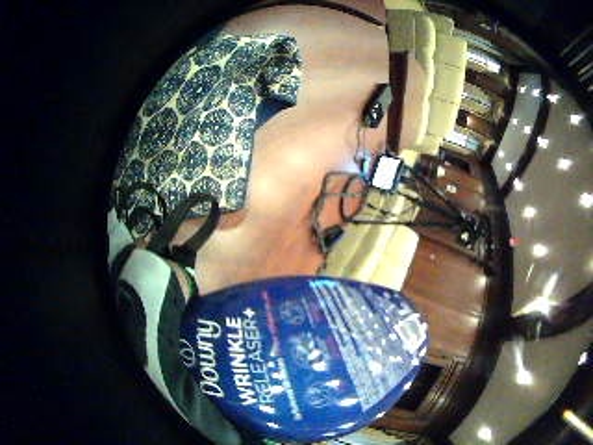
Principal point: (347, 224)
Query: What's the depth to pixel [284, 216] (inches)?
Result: 9.1 in, roughly.
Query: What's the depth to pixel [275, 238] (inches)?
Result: 9.0 in, roughly.
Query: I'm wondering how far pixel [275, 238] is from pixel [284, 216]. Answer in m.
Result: About 0.040 m.
